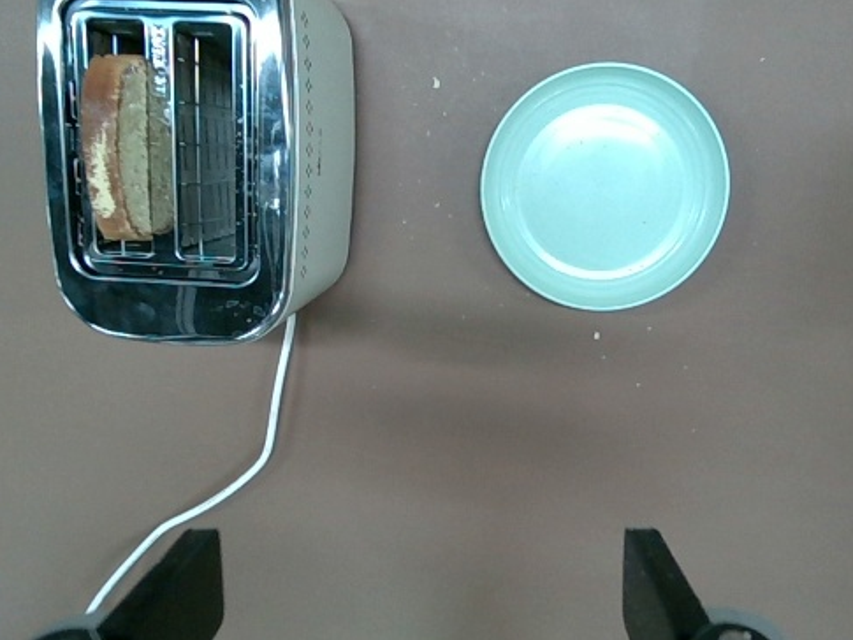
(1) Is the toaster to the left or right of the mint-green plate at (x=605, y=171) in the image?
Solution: Left
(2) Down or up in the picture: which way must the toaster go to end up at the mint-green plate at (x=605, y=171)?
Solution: Down
